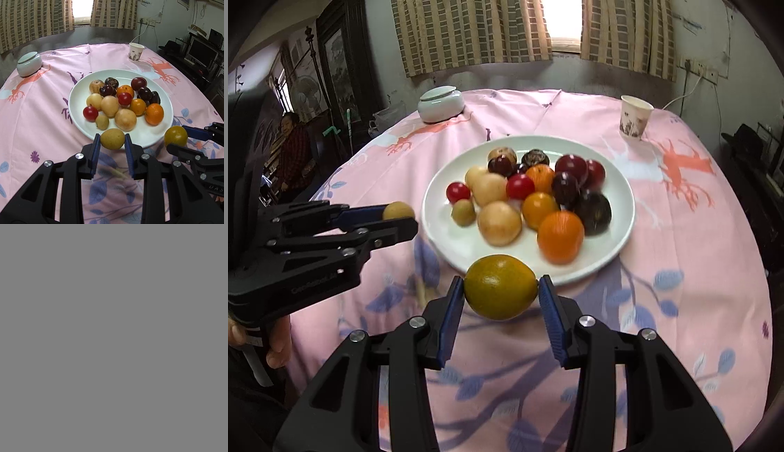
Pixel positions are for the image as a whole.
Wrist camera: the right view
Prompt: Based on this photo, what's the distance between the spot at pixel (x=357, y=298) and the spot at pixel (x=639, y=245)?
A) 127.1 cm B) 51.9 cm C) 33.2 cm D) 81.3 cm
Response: C) 33.2 cm

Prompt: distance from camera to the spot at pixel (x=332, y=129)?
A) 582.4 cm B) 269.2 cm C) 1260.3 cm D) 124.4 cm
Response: D) 124.4 cm

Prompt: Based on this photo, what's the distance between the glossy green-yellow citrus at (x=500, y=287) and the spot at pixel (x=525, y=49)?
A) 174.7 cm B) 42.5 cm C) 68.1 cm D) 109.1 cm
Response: D) 109.1 cm

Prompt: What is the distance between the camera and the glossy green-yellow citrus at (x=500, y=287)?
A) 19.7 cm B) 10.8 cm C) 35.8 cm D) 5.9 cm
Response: B) 10.8 cm

